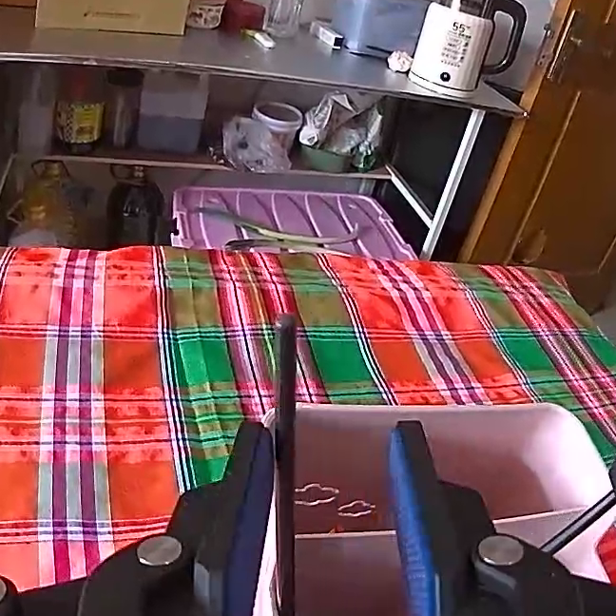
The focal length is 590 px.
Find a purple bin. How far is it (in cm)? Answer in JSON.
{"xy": [286, 222], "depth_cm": 135.7}
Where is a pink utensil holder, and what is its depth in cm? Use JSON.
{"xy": [533, 441], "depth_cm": 26.1}
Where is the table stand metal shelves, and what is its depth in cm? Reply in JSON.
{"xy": [229, 51], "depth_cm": 106.8}
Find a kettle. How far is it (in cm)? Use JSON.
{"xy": [462, 42], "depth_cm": 108.8}
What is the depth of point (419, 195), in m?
1.473
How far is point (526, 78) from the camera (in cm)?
131.4
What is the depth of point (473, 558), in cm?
7.8
